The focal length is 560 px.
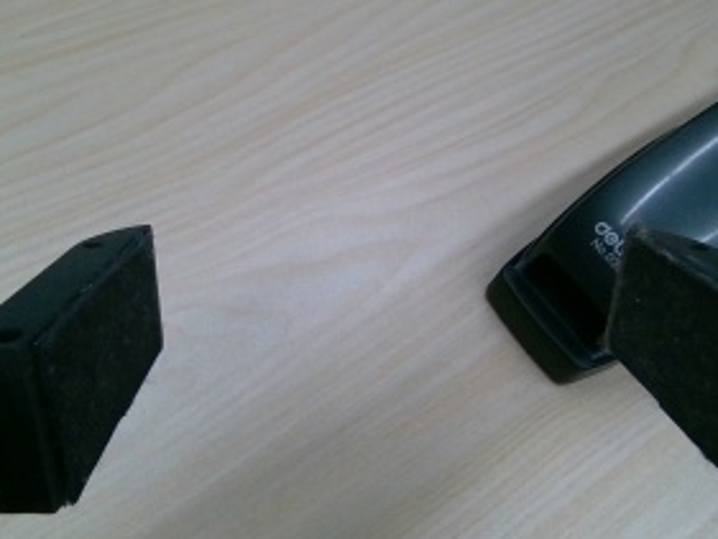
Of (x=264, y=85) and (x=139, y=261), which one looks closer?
(x=139, y=261)

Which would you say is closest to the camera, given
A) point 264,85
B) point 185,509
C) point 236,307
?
point 185,509

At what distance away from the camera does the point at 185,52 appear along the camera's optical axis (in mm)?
258

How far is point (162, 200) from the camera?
0.218 m

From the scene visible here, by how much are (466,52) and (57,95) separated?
194 mm

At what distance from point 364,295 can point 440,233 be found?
4.2 cm

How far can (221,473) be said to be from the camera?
0.566ft

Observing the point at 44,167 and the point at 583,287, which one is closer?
the point at 583,287

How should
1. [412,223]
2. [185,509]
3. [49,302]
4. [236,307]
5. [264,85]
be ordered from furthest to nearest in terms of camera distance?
[264,85] → [412,223] → [236,307] → [185,509] → [49,302]

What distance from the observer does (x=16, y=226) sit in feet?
0.675

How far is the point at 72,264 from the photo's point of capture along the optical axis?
0.085m

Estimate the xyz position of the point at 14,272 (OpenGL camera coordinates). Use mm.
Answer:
(-125, -1, -197)

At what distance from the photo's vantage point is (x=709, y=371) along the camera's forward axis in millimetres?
79

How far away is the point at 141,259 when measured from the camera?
3.71 inches

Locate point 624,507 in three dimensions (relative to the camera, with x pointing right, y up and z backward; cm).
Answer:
(8.5, -7.6, -18.0)

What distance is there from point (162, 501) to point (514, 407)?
0.386 ft

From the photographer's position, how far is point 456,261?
8.57 inches

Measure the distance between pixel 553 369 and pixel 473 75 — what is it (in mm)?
150

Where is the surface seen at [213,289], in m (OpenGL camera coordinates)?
(-0.053, -0.007, -0.202)

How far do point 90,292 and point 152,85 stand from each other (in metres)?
0.197

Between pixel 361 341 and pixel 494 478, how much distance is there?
2.46 inches

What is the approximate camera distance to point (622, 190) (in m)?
0.173

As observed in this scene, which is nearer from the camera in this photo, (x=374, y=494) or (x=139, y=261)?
(x=139, y=261)
